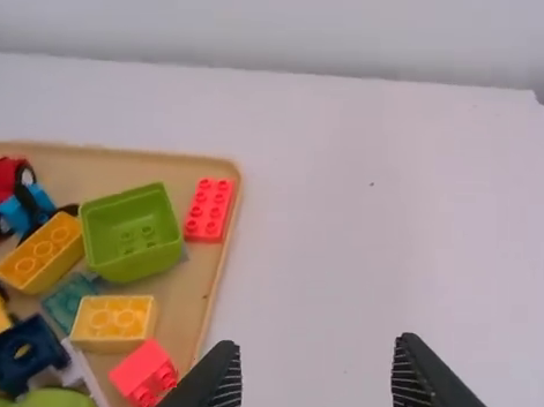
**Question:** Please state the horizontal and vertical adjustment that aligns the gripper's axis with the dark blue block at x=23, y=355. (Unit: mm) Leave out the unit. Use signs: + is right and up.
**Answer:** -169, -122

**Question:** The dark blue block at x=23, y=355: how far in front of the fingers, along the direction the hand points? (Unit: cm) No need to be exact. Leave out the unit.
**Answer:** 12

